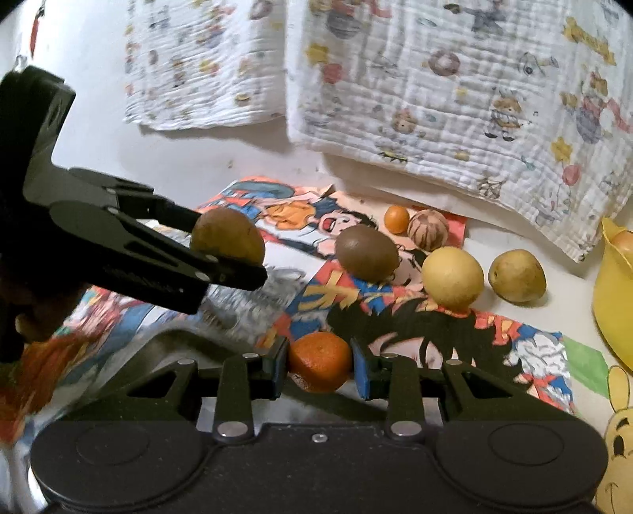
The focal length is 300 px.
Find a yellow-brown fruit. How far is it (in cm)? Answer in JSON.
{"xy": [515, 276], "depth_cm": 24.3}
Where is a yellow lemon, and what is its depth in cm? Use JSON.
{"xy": [452, 277], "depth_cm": 24.0}
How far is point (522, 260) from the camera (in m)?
0.24
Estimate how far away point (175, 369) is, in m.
0.08
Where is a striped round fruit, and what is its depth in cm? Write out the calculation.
Pixel: (428, 229)
Edge pixels: (408, 223), (448, 236)
Apparent size = sqrt((448 - 408)^2 + (236 - 223)^2) = 42 px
Physical size: about 4.9 cm
Depth = focal length * physical size / apparent size = 300 * 4.9 / 42 = 35.0 cm
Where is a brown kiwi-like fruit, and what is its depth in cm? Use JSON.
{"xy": [367, 253], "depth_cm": 27.3}
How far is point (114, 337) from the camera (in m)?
0.22
